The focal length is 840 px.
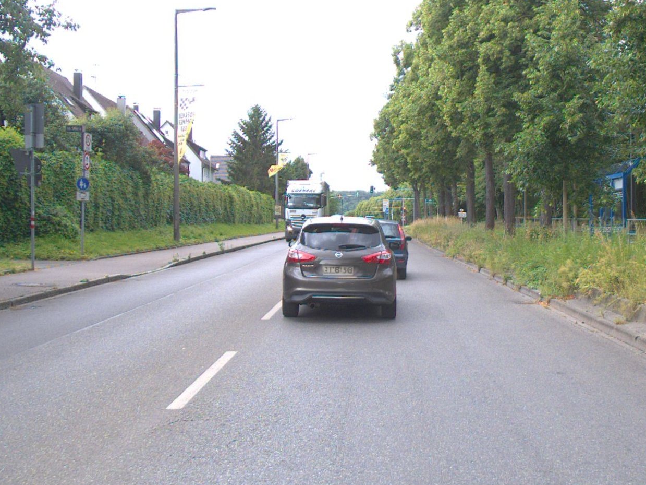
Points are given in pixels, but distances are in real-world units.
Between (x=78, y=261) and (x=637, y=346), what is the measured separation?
70.4ft

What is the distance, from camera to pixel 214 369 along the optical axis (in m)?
8.75

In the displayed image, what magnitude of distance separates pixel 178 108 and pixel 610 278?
103ft

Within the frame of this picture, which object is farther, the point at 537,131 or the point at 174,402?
the point at 537,131

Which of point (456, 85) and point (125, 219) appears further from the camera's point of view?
point (125, 219)

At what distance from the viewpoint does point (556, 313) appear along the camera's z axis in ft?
45.8

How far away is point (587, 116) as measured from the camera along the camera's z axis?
22338 millimetres

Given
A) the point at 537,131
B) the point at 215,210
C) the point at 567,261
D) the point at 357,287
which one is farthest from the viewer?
the point at 215,210

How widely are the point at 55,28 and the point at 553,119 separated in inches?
500

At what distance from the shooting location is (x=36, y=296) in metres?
16.9

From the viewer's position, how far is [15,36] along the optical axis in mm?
15836

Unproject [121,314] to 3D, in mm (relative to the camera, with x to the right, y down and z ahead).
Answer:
(-3292, 1121, 14192)

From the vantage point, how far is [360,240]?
12235 mm

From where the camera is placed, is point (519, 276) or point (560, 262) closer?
point (560, 262)

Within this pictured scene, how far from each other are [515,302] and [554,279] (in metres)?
0.98

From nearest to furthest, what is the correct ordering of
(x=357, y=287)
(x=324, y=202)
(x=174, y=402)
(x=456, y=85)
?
(x=174, y=402) < (x=357, y=287) < (x=456, y=85) < (x=324, y=202)

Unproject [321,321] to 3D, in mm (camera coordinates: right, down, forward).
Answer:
(-15, 1127, 12721)

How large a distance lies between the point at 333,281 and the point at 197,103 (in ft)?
100

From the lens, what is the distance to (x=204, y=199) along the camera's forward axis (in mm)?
57396

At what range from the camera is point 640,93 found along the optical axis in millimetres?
14456

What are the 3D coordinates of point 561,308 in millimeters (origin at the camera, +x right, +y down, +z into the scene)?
(4269, 1135, 14828)

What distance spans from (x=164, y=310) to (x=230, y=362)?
19.3ft

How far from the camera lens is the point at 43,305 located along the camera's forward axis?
638 inches
